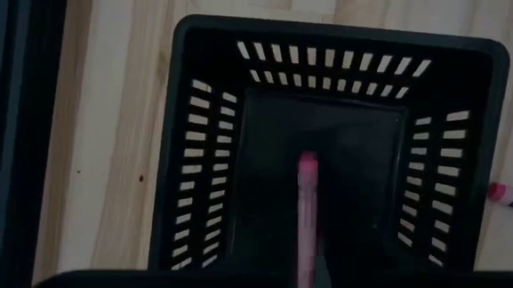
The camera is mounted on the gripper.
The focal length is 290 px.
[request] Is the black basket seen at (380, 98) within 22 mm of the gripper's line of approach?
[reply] no
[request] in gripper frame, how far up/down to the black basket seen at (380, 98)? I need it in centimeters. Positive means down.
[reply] -3.7
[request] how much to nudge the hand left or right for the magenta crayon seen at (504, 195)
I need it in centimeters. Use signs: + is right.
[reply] 9.5
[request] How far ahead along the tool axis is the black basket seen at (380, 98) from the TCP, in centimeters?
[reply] 4.4
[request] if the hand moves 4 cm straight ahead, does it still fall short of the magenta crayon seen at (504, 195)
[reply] no
